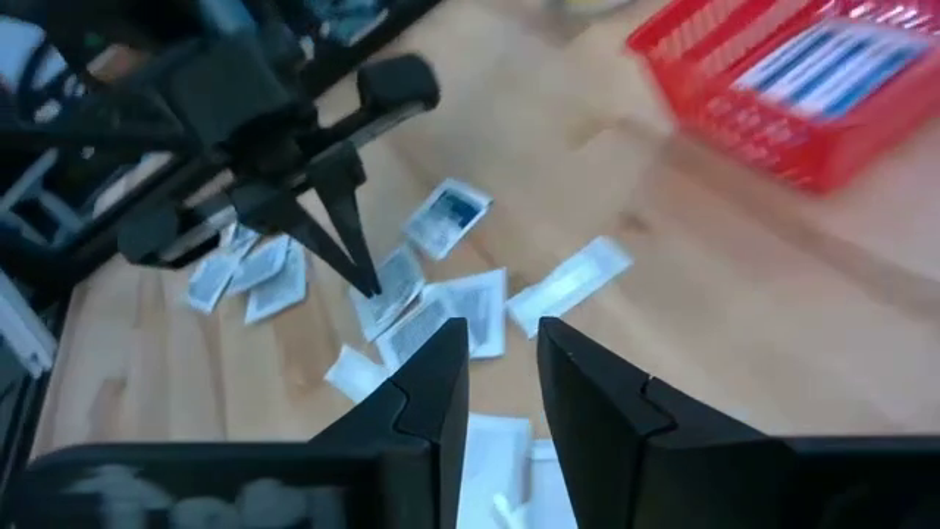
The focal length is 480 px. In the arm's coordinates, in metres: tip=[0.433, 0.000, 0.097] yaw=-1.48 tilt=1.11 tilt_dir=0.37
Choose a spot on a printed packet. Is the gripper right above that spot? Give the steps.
Printed packet: at (394, 310)
Where the gripper would land: (629, 464)
Gap right in the image ≈ -0.113 m
Gap up in the image ≈ 0.100 m
Image right, in the arm's axes = (cos(yaw), sin(yaw)) = (cos(-1.48), sin(-1.48)) = (0.091, -0.996)
Image up, in the arm's axes = (-sin(yaw), cos(yaw)) = (0.996, 0.091)
Move = gap right × image right + gap up × image up = -0.113 × (0.091, -0.996) + 0.100 × (0.996, 0.091) = (0.089, 0.122) m
Goal = tip + move = (0.433, 0.000) + (0.089, 0.122) = (0.522, 0.122) m
Distance to move = √(0.089² + 0.122²) = 0.151 m
Lined up (within 0.02 m)? 0.151 ≥ 0.02, so no
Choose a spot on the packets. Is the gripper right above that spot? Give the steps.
Packets: at (485, 315)
Where the gripper would land: (629, 464)
Gap right in the image ≈ -0.056 m
Gap up in the image ≈ 0.080 m
Image right, in the arm's axes = (cos(yaw), sin(yaw)) = (cos(-1.48), sin(-1.48)) = (0.091, -0.996)
Image up, in the arm's axes = (-sin(yaw), cos(yaw)) = (0.996, 0.091)
Move = gap right × image right + gap up × image up = -0.056 × (0.091, -0.996) + 0.080 × (0.996, 0.091) = (0.075, 0.063) m
Goal = tip + move = (0.433, 0.000) + (0.075, 0.063) = (0.508, 0.063) m
Distance to move = √(0.075² + 0.063²) = 0.098 m
Lined up (within 0.02 m)? 0.098 ≥ 0.02, so no
